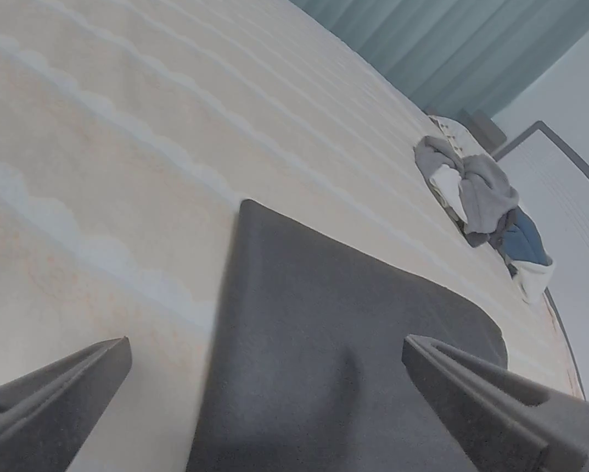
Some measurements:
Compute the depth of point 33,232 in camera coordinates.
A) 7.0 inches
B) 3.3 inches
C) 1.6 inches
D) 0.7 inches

B

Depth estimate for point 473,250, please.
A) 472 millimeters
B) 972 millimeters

A

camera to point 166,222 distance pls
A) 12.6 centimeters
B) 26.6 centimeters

A

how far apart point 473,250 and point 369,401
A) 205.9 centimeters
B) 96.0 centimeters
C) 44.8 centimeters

C

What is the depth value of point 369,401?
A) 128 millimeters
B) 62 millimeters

A

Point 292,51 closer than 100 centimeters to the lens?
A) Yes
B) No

A

